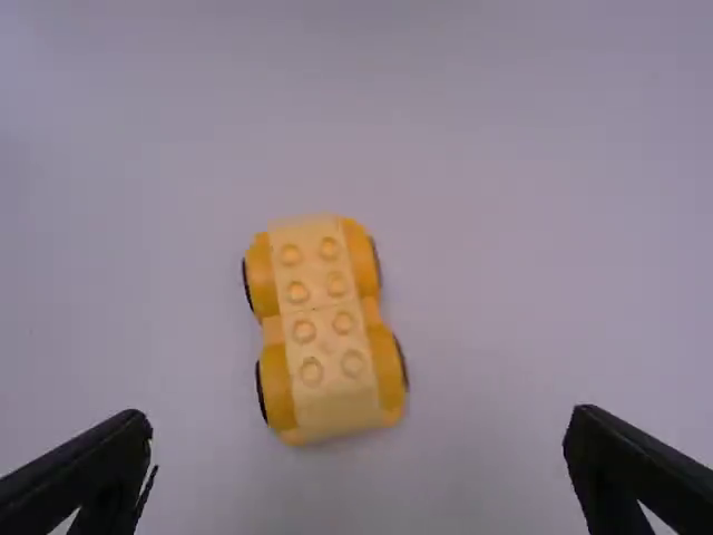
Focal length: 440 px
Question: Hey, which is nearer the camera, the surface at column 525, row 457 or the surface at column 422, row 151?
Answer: surface at column 525, row 457

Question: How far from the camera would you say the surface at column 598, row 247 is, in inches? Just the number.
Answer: 9.0

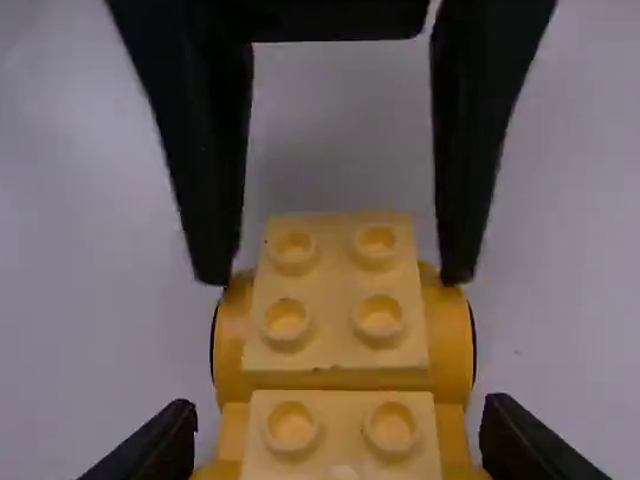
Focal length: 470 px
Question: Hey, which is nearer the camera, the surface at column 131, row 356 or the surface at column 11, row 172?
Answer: surface at column 131, row 356

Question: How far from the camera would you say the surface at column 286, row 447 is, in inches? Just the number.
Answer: 2.8

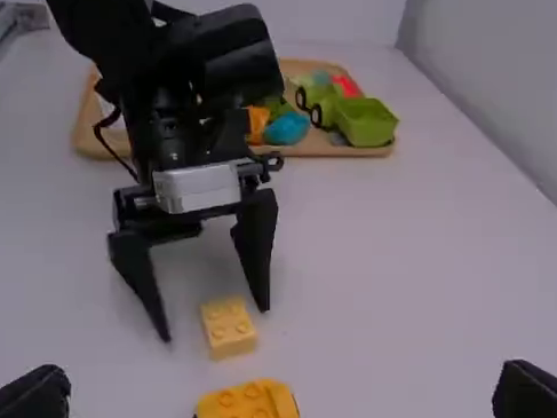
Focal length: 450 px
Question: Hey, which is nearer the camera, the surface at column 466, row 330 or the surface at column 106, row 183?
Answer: surface at column 466, row 330

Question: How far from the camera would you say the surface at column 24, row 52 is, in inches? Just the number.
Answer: 26.3

